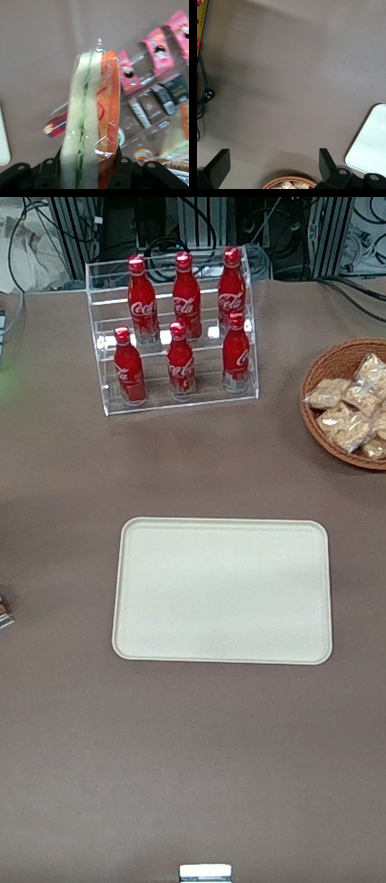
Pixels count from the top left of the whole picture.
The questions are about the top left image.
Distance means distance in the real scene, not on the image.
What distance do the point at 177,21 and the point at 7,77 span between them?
557mm

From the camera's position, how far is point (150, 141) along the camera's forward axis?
0.51 meters

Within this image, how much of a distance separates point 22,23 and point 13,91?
0.751 feet

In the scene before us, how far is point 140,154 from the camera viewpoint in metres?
0.37

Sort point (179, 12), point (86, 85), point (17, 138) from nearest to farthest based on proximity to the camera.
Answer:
point (86, 85)
point (179, 12)
point (17, 138)

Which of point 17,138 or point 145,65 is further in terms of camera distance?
point 17,138

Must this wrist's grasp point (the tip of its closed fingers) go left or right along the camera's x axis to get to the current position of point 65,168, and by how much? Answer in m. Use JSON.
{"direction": "left", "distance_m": 0.019}

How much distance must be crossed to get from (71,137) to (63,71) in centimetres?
41.3

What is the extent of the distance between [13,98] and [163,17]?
56.6cm

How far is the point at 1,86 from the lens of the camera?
0.54 meters

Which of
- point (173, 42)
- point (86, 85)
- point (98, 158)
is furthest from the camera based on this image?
point (173, 42)

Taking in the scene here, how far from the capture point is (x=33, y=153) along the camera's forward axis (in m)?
0.59

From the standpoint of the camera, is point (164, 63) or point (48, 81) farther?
point (48, 81)

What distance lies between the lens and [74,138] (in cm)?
12.5

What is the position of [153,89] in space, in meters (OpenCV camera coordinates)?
(0.153, -0.014, 0.387)

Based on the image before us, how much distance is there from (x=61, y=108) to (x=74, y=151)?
432 mm

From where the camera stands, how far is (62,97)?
0.53 metres

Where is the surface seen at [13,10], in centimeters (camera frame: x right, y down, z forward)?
(-25.5, -26.5, 48.4)

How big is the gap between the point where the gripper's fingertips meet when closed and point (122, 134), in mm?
227

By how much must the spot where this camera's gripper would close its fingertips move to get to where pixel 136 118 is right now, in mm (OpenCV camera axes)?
(109, 8, 230)

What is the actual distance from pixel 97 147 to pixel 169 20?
435 millimetres

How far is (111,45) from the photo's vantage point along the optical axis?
1.588 feet

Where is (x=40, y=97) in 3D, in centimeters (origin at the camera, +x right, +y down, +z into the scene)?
(-18.9, 0.9, 53.9)

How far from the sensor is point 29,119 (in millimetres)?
560

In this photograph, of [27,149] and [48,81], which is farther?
[27,149]

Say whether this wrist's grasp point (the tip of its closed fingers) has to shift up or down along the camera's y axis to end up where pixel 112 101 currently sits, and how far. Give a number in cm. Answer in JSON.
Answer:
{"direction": "up", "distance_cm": 4.7}

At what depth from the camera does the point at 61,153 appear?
12.1cm
